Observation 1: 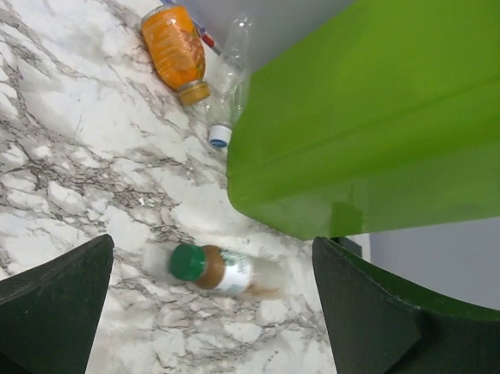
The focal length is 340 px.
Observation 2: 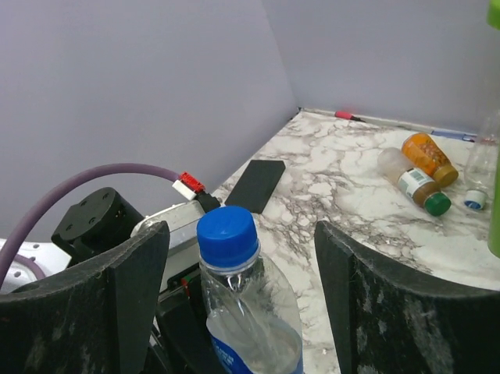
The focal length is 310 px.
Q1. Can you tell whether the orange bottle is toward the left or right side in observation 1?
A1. left

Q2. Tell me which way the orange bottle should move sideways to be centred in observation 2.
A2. left

